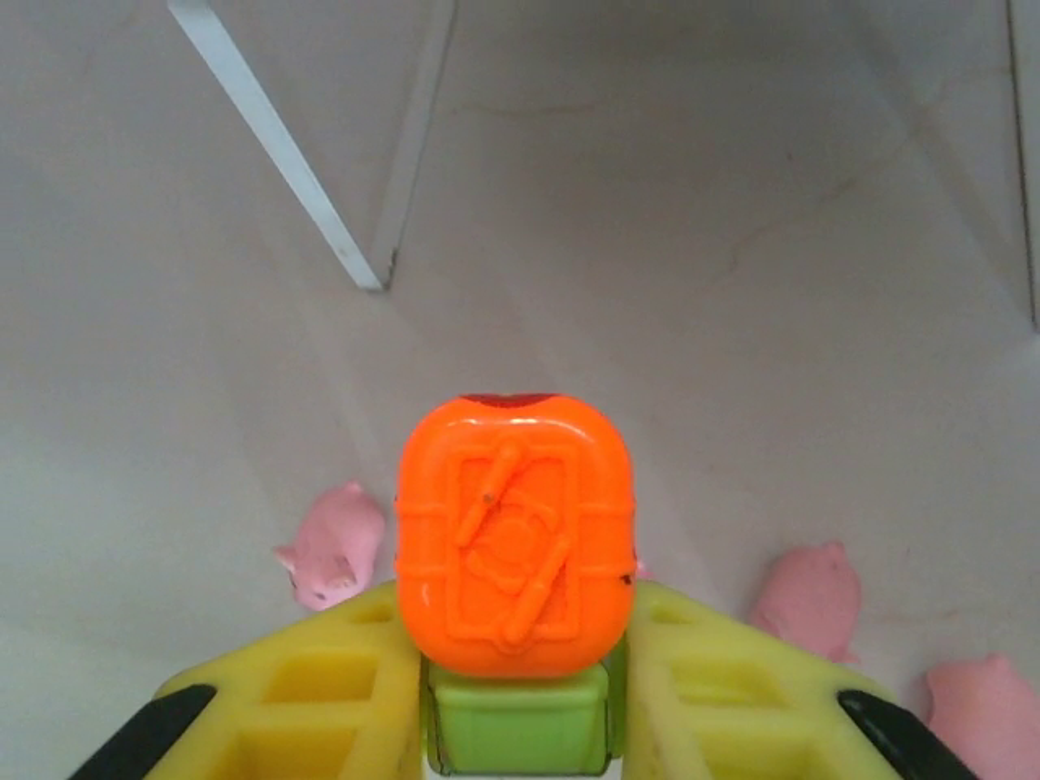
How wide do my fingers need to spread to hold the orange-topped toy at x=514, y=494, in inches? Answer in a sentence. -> From the image, the width of the orange-topped toy at x=514, y=494 is estimated at 0.9 inches.
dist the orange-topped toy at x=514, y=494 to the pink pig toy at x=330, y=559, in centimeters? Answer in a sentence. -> Measured point to point, the orange-topped toy at x=514, y=494 and the pink pig toy at x=330, y=559 are 18.6 centimeters apart.
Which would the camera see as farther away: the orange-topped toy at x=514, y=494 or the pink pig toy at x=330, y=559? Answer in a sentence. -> Depth comparison of the orange-topped toy at x=514, y=494 and the pink pig toy at x=330, y=559: the farther is the pink pig toy.
